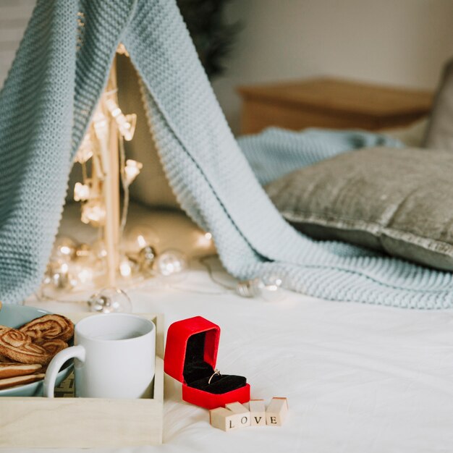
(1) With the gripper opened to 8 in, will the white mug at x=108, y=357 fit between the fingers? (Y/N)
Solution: Y
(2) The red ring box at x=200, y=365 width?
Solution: It's about 2.0 in across.
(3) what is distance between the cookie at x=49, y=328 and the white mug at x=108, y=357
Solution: ~4.7 in
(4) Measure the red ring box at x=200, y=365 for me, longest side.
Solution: My estimate is 3.8 in.
